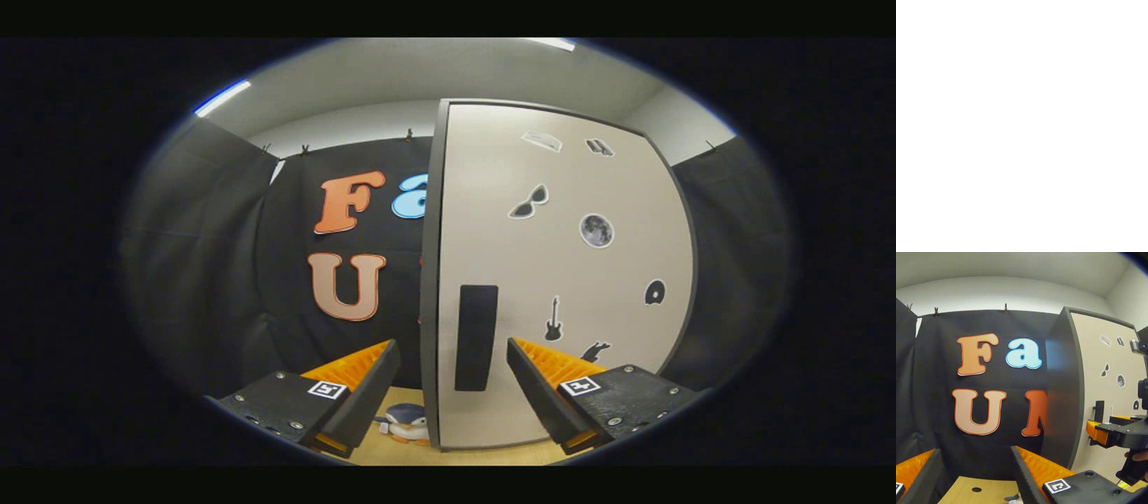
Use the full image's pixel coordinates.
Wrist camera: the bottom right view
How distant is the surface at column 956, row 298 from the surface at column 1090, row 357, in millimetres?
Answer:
About 1796 mm.
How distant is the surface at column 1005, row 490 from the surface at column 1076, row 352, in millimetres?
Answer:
About 852 mm.
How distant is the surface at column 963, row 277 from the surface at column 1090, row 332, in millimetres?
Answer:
About 2222 mm.
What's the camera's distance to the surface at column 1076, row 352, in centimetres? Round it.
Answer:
About 45 cm.
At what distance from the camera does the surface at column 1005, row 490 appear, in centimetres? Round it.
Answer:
About 60 cm.
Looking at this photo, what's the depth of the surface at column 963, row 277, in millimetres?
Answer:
About 1630 mm.
